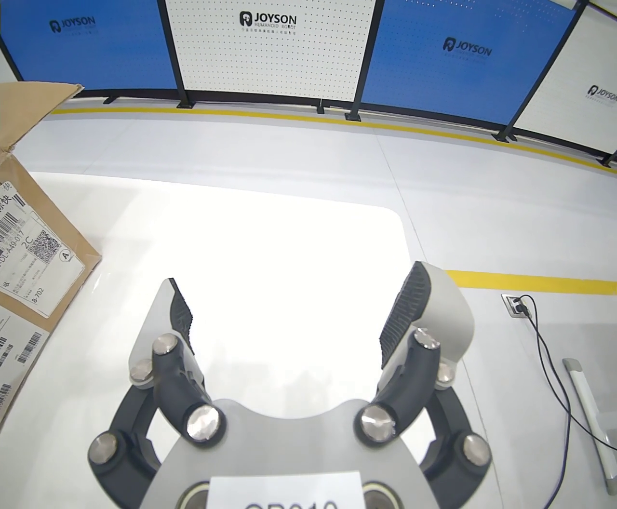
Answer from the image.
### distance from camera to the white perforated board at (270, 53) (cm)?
168.3 centimetres

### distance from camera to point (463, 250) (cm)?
115.9 centimetres

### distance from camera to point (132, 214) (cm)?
35.5 centimetres

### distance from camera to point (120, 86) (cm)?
183.2 centimetres

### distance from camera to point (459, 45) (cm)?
154.6 centimetres

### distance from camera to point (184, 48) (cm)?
164.3 centimetres

